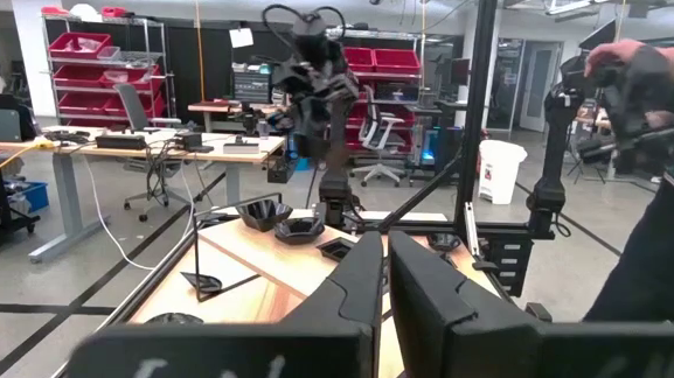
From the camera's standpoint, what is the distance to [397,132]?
4.33 m

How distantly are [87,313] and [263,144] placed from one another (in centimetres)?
131.3

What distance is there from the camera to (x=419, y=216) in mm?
1160

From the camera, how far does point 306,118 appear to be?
25.93 inches

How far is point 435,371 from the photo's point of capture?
68 millimetres

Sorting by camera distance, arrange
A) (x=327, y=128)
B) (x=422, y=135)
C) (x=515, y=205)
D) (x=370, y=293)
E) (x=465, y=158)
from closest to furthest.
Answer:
(x=370, y=293) → (x=327, y=128) → (x=465, y=158) → (x=515, y=205) → (x=422, y=135)

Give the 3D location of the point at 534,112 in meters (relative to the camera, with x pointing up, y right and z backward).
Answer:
(1.034, 2.673, -4.978)

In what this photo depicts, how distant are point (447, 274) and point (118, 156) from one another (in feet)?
8.14

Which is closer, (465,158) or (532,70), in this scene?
(465,158)

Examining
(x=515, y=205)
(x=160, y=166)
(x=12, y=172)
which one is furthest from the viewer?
(x=515, y=205)

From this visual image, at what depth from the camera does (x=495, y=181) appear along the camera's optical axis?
3500 millimetres

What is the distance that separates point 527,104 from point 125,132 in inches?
185.69

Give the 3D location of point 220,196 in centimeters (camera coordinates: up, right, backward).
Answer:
(-6.6, -101.7, -334.8)

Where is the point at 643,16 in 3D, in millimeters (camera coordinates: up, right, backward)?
(2176, 3866, -4551)

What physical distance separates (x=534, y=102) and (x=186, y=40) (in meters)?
4.50

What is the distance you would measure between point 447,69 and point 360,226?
13.020ft

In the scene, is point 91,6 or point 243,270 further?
point 91,6

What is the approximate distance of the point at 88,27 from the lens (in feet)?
14.57

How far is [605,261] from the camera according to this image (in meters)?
2.67

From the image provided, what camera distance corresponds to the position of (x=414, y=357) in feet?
0.27

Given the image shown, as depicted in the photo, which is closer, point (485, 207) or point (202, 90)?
point (485, 207)

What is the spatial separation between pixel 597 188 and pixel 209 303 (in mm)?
4900

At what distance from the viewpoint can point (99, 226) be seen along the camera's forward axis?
2.97 metres
